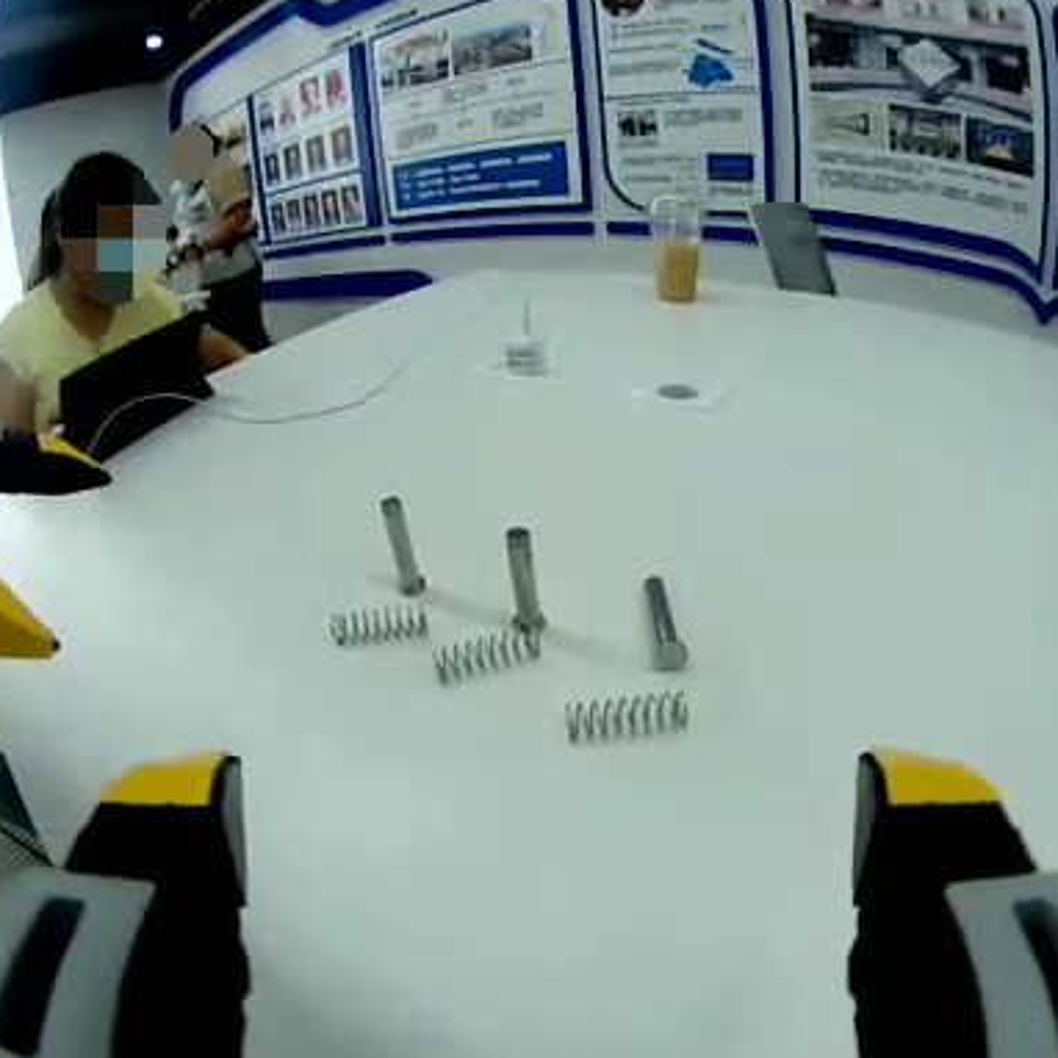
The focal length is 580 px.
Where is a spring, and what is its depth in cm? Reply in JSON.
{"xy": [502, 649], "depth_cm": 28.1}
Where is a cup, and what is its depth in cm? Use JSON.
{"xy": [674, 217], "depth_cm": 82.9}
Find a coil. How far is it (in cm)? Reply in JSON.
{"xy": [380, 621], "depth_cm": 30.4}
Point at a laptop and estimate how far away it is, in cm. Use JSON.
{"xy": [145, 383], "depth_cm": 59.3}
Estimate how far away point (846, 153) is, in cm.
162.0
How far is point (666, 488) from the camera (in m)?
0.404
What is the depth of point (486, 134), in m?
2.273
